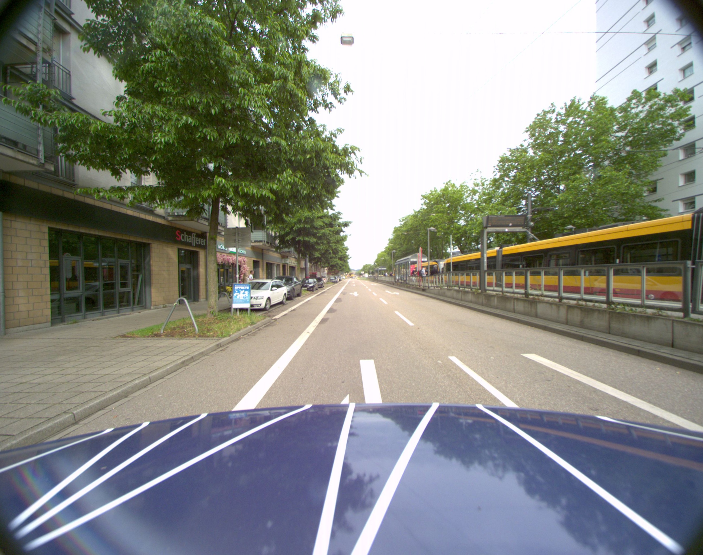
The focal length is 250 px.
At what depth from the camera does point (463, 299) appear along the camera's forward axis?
11958 mm

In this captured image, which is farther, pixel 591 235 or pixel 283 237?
pixel 283 237

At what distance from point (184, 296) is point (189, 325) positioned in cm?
912

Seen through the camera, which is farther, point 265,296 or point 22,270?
point 265,296

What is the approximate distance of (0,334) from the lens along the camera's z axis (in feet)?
20.3

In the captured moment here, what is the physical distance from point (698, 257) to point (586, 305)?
501 cm

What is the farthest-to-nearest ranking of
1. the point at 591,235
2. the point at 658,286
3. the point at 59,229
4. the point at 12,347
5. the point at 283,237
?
the point at 283,237 → the point at 591,235 → the point at 658,286 → the point at 59,229 → the point at 12,347

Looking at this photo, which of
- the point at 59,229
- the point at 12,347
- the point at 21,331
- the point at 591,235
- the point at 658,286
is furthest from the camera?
the point at 591,235

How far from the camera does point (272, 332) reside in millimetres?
7771

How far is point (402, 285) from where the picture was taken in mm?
26680

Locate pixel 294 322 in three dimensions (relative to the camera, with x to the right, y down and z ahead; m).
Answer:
(-2.19, 1.61, 9.37)

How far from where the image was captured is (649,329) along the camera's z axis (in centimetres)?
439

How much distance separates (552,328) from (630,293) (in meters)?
7.02

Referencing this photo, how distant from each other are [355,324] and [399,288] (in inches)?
720

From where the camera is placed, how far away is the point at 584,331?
559 cm

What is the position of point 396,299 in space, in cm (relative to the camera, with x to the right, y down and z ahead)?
(282, 127, 1616)

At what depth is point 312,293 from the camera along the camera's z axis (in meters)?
24.7

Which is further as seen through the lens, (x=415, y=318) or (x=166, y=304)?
(x=166, y=304)

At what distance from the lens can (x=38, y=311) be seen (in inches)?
276

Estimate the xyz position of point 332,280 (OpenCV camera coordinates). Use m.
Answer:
(-4.44, 0.13, 54.73)

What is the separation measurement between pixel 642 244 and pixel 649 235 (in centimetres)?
37

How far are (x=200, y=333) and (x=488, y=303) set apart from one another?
997 cm

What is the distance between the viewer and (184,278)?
15108 millimetres
